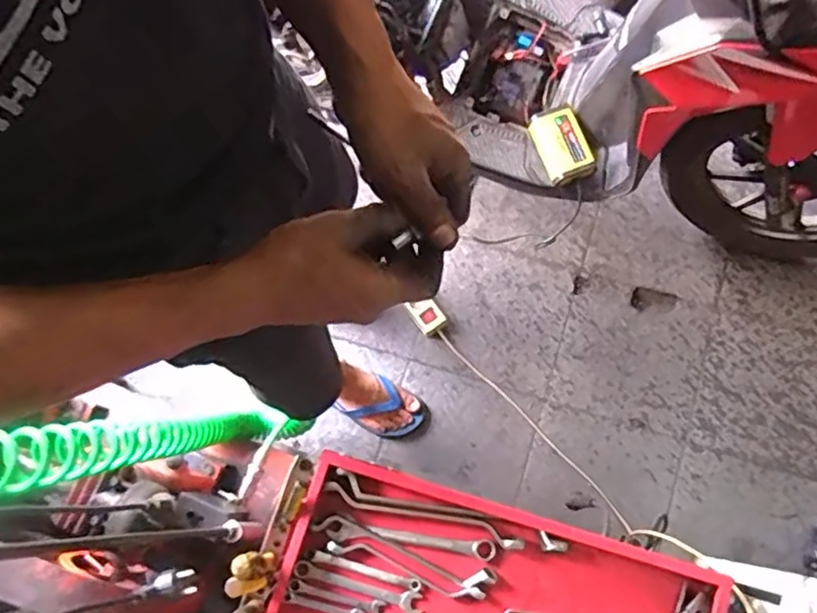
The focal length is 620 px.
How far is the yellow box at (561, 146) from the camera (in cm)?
108.3
